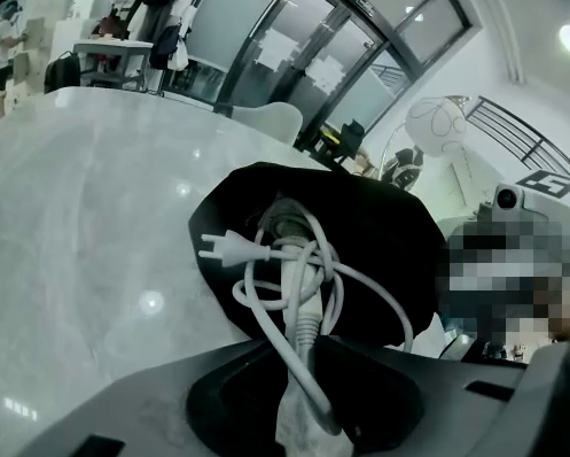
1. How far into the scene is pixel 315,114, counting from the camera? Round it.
2.8 m.
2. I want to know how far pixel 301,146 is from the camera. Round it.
3.2 m.
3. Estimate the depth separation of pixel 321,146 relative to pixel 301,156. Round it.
2.4 m.
